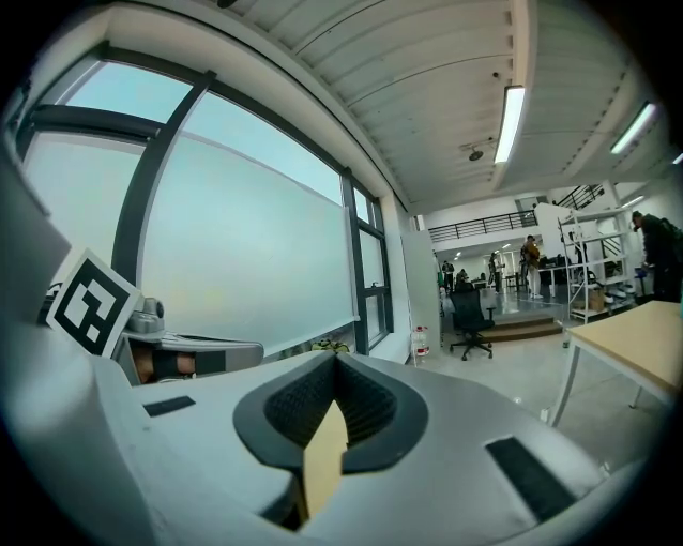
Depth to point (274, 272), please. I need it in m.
0.946 meters
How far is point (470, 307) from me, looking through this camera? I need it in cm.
208.8 centimeters
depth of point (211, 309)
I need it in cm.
62.4 centimeters
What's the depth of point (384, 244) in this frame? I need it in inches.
94.4 inches
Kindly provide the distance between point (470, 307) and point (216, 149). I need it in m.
3.330 meters
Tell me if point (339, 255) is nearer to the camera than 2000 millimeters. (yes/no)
yes
